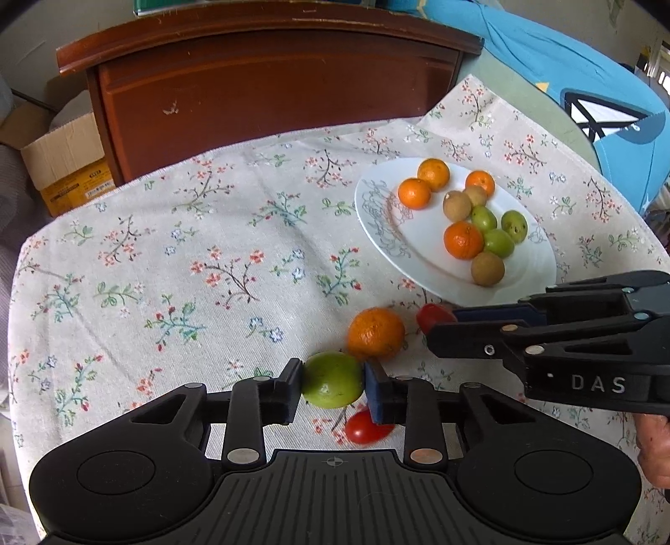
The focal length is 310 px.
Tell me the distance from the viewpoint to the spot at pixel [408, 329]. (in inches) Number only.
8.0
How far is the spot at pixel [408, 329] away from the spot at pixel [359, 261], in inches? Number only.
2.5
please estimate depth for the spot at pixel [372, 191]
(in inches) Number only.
10.6
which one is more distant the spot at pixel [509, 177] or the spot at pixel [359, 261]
spot at pixel [509, 177]
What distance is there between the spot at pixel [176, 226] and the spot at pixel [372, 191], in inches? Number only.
6.8
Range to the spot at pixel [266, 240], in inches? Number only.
9.1
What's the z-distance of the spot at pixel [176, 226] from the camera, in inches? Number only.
9.1
